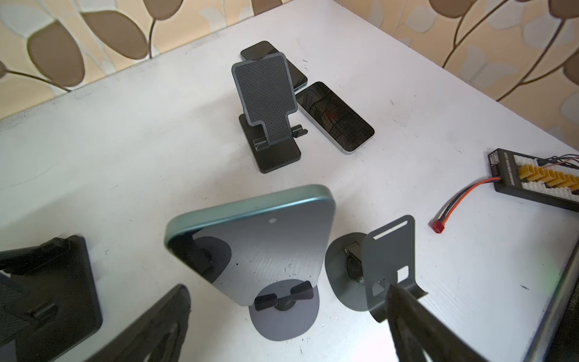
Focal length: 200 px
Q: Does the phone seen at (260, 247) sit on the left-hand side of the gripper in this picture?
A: Yes.
